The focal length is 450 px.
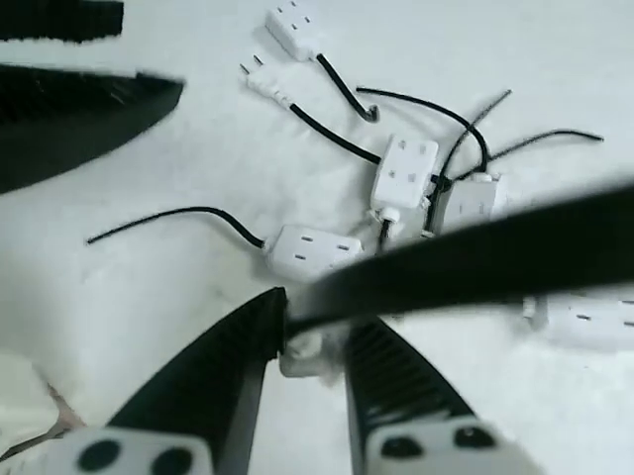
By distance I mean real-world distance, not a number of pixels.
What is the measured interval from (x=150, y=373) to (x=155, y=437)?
188mm

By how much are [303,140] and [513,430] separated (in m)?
0.21

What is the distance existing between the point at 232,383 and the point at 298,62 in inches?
11.32

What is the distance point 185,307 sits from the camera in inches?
10.18

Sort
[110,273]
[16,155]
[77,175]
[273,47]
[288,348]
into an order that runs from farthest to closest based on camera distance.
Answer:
1. [273,47]
2. [77,175]
3. [110,273]
4. [288,348]
5. [16,155]

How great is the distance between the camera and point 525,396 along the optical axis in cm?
22.9

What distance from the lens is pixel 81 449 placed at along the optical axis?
0.07 meters

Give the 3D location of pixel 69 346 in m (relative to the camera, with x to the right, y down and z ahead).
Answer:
(-0.145, 0.062, 0.253)

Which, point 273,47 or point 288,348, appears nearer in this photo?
point 288,348

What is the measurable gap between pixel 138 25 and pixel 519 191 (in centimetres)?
31.5

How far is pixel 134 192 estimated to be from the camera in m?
0.29

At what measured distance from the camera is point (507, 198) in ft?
0.86

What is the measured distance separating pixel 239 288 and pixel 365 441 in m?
0.19

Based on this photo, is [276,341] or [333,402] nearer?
[276,341]

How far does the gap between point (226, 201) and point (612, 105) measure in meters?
0.26

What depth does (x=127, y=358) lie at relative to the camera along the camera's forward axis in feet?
0.81

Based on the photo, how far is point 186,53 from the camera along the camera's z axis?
13.45 inches

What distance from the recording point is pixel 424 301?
0.07 m

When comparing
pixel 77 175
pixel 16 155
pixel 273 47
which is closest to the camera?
pixel 16 155

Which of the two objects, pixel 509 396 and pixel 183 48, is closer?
pixel 509 396

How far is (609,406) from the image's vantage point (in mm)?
224

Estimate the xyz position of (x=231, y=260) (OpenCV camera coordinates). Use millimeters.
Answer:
(-57, 14, 269)

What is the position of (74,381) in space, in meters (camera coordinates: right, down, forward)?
(-0.137, 0.079, 0.245)
